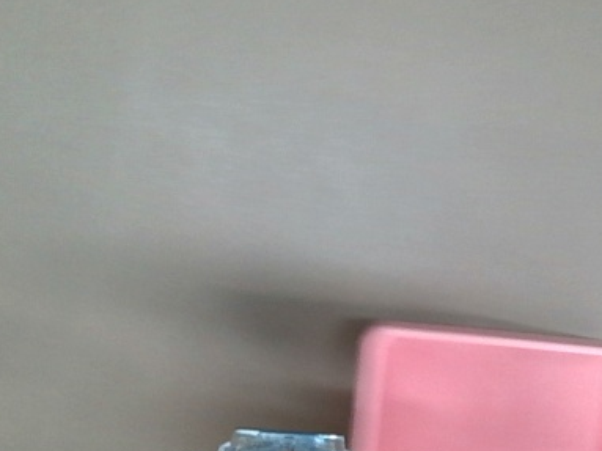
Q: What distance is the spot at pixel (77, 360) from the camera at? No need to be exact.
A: 319 millimeters
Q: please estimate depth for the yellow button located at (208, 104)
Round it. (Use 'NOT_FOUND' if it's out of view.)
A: NOT_FOUND
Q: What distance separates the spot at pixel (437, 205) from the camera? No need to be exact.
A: 313 millimeters
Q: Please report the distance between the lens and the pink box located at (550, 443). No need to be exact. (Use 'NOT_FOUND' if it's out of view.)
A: 310 millimeters
